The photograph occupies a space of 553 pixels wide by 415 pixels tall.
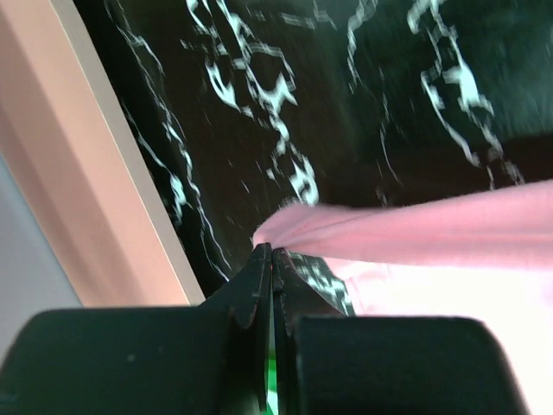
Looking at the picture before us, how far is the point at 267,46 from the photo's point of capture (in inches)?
6.83

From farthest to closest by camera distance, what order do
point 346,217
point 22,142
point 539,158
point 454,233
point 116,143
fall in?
point 22,142, point 116,143, point 346,217, point 454,233, point 539,158

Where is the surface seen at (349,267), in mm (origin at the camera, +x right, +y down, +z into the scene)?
(42, 34, 199)

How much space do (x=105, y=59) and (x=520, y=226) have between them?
10.66 inches

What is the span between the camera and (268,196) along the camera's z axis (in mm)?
210

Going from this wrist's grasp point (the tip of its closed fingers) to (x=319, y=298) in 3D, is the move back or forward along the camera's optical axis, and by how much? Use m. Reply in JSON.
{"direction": "back", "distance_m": 0.060}

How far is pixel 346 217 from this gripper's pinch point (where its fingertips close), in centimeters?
5.4

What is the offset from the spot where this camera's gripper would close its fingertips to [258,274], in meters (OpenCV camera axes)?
(-0.004, 0.001, -0.044)

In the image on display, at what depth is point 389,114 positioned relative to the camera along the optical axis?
0.156 meters

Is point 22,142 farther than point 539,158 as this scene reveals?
Yes

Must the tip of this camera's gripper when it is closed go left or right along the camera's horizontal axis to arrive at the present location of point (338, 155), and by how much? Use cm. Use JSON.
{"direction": "right", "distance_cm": 3.4}

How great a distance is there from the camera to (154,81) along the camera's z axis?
0.222 m

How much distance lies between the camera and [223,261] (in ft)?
0.839

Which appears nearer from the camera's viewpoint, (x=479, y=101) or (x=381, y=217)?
(x=479, y=101)

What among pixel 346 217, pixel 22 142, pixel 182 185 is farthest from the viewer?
pixel 22 142

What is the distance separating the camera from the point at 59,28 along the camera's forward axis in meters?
0.207

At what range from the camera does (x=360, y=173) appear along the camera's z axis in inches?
6.85

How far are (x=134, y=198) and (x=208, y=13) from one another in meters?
0.128

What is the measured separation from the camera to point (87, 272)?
1.035 feet

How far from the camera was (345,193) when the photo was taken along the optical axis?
0.183 metres

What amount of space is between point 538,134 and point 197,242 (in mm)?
219

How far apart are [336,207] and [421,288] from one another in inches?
2.44

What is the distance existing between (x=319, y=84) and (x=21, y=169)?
29.1 cm

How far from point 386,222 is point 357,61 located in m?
0.079

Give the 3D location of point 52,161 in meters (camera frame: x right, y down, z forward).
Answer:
(-0.183, -0.040, 0.270)

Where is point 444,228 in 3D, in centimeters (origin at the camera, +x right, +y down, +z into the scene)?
(8.0, 0.9, 16.1)

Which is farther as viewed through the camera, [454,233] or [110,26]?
[110,26]
